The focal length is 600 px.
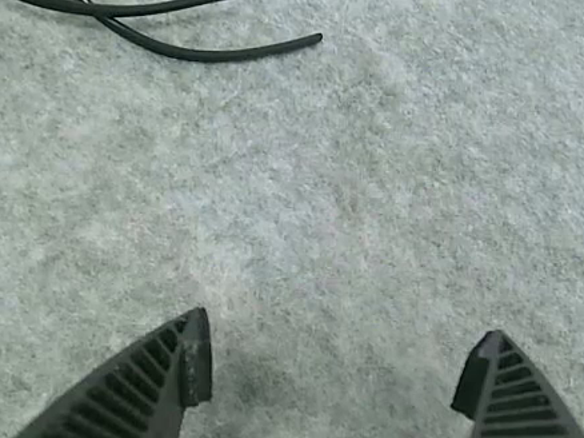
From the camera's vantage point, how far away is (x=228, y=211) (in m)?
0.203

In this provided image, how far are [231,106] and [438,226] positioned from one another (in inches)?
3.57

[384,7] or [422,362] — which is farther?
[384,7]

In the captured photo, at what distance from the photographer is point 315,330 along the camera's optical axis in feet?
0.652

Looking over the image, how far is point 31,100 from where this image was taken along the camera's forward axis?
190 mm

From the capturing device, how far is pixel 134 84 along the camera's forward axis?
20.7 centimetres

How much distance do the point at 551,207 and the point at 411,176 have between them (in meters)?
0.067

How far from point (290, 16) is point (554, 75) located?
13.6cm

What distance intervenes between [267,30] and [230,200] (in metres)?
0.078

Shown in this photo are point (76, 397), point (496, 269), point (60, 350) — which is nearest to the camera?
point (76, 397)

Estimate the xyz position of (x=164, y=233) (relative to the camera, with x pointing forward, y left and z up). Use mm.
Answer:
(190, 41, -4)

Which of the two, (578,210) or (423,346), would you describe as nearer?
(423,346)

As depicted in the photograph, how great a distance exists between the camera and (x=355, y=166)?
23.1cm

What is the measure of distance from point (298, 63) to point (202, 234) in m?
0.086

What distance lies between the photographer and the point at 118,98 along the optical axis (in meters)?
0.202

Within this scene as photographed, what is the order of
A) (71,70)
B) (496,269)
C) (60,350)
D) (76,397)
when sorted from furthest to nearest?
1. (496,269)
2. (71,70)
3. (60,350)
4. (76,397)

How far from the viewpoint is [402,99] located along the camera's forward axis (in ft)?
0.835

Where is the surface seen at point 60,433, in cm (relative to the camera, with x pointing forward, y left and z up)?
(8.7, 3.4, -3.2)

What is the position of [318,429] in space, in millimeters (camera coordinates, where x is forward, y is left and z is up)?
(186, -8, -64)

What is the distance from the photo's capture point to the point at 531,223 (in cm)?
25.5

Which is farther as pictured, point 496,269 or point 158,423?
point 496,269

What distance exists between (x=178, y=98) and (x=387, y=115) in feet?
0.283

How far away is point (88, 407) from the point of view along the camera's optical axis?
0.094 meters
